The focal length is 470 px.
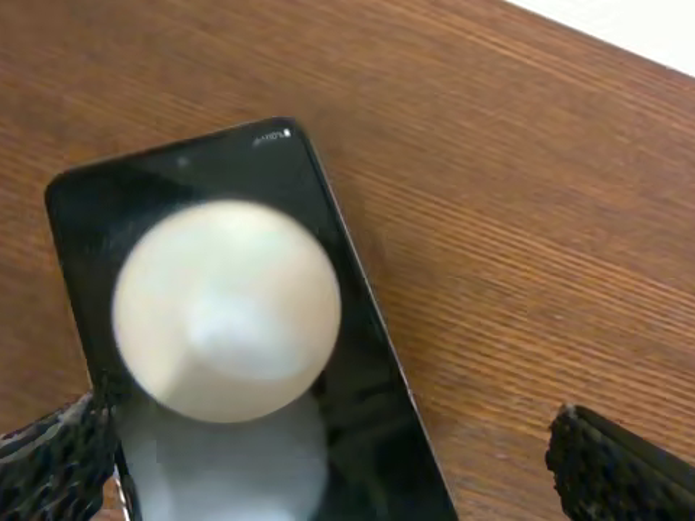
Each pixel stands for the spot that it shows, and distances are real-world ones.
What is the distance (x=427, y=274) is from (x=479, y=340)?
0.025 m

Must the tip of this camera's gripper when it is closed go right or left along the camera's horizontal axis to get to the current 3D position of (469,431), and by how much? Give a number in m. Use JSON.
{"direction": "right", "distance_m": 0.036}

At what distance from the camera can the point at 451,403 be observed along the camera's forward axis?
0.435 feet

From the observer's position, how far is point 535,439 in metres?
0.134

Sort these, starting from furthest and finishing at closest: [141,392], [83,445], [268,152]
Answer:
[268,152] > [141,392] > [83,445]

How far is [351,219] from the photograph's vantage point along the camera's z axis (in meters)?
0.143

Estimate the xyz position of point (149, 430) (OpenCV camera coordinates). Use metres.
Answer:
(-0.047, 0.041, 0.111)

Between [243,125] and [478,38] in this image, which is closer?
[243,125]

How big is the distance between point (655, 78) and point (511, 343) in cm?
12.3

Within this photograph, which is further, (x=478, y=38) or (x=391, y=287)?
(x=478, y=38)

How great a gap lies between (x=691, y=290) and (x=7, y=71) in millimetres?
226

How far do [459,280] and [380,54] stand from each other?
0.082 m

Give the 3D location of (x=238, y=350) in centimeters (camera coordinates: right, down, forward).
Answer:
(-2.8, 2.3, 11.9)

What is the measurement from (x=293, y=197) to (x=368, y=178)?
27 mm

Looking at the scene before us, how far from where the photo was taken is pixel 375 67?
159 mm

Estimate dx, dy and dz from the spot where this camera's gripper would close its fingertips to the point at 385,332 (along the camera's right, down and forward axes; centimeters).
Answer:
(1.2, -1.4, 3.5)

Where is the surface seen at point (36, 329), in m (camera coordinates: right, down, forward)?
(-0.080, 0.018, 0.120)

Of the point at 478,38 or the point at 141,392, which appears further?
the point at 478,38

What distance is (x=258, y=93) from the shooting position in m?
0.149

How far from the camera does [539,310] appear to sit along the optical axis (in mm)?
145

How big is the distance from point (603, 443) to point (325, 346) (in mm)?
66

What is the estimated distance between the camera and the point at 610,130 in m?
0.169

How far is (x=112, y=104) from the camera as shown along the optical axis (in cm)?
14.0

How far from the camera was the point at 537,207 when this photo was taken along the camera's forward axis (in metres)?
0.155

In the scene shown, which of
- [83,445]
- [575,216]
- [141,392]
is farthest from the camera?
[575,216]

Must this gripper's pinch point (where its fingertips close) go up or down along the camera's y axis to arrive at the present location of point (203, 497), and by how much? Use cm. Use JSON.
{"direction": "down", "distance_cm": 2.2}

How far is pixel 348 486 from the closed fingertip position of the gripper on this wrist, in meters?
0.030
